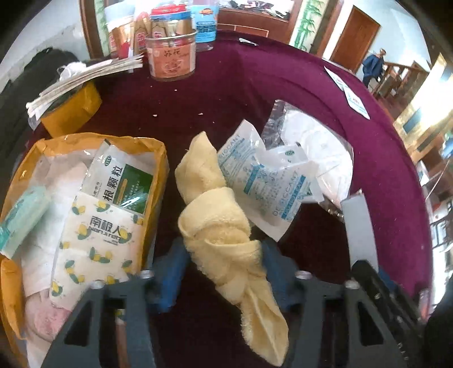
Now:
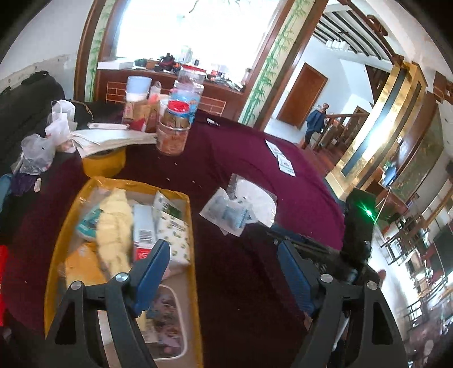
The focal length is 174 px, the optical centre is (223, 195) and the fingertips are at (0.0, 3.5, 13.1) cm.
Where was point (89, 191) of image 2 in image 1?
[31, 165]
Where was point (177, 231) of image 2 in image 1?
[104, 246]
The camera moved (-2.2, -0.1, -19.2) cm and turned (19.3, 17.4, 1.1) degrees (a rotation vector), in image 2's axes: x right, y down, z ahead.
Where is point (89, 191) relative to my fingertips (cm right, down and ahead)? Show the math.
Same point in image 1: (31, 165)
Lens distortion: too large to triangulate
Estimated depth: about 22.6 cm
Right of the camera: about -22.4 cm
Down from the camera: about -0.6 cm
Offset = (right, down, depth) - fingertips = (-22.4, -0.6, 22.6) - (0.0, 3.5, 13.1) = (-22.4, -4.1, 9.5) cm
Would the fingertips close on that exact spot? no
